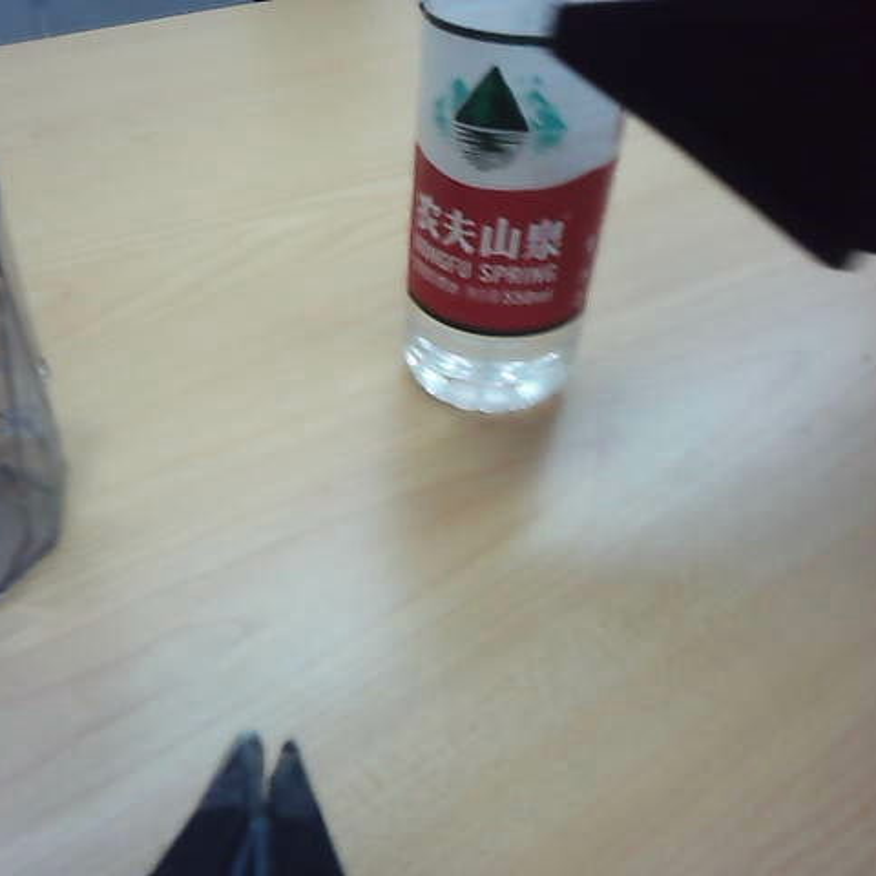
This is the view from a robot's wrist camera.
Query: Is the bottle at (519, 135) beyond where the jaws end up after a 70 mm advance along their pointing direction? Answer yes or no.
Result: yes
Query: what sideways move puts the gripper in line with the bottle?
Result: 54 mm to the right
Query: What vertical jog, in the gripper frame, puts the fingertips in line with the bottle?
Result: 42 mm up
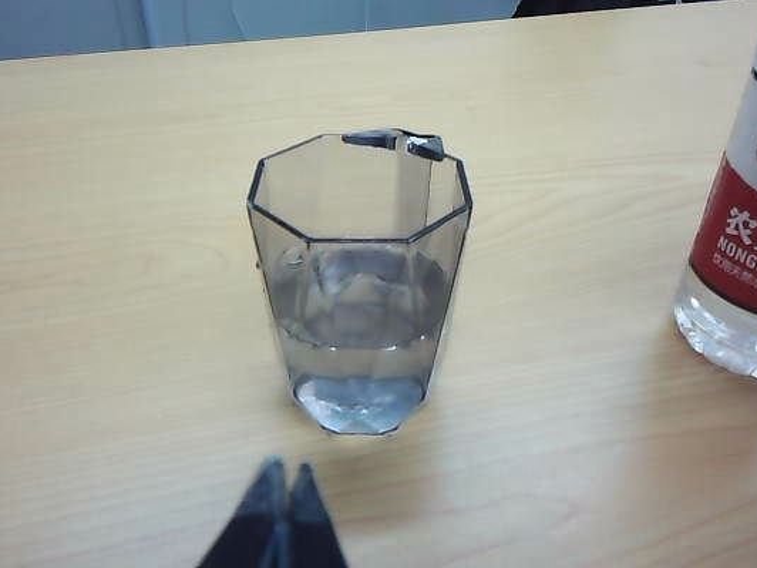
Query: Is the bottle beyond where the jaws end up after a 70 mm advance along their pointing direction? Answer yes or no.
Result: yes
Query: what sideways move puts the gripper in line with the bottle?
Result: 171 mm to the right
